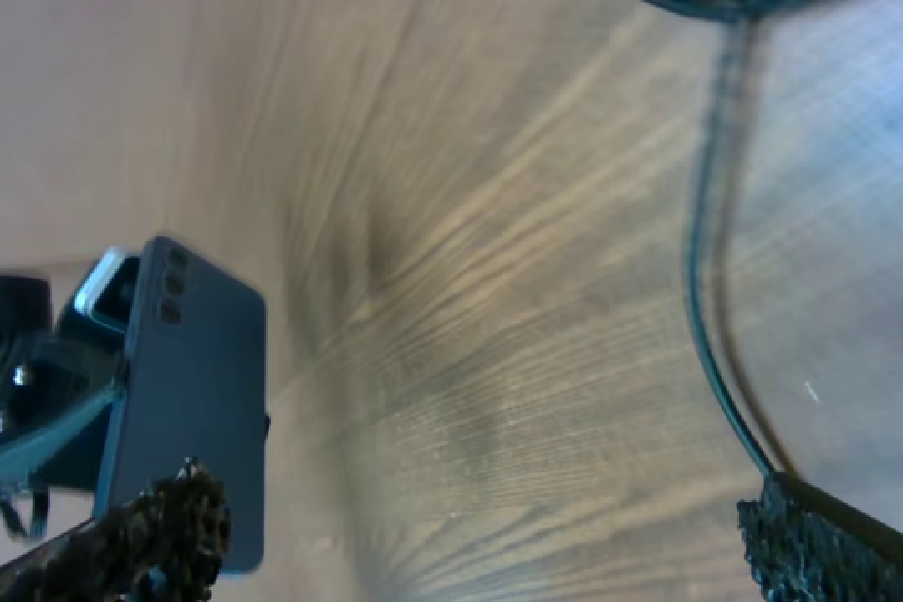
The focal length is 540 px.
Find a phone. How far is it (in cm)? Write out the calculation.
Location: (106, 291)
Edge pixels: (97, 323), (121, 250)
Size in the image = √((121 − 97)² + (323 − 250)²) = 77 px
Real size ≈ 4.2 cm
Distance from the camera = focal length × real size ÷ size in the image = 540 × 4.2 ÷ 77 = 29.5 cm
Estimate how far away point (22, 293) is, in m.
0.319
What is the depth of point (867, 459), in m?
0.167
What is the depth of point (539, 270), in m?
0.256
